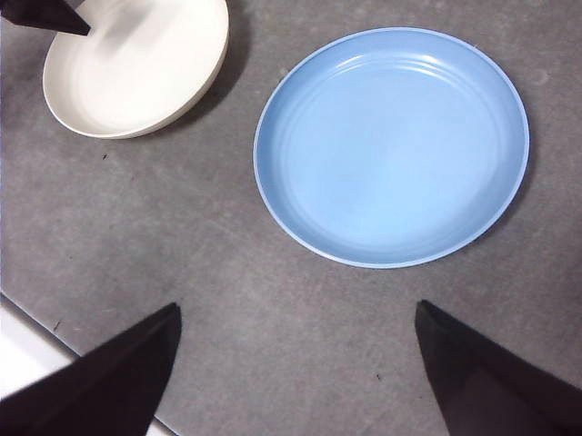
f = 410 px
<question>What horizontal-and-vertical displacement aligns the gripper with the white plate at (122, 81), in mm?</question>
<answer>left: 176 mm and up: 49 mm</answer>
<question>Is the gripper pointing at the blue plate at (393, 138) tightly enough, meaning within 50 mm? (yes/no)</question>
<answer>no</answer>
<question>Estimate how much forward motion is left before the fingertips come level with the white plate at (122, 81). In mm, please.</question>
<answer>331 mm</answer>
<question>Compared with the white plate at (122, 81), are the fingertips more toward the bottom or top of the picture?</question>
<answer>bottom</answer>
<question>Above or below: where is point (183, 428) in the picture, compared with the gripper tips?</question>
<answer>below</answer>
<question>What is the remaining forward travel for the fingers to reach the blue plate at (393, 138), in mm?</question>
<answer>223 mm</answer>
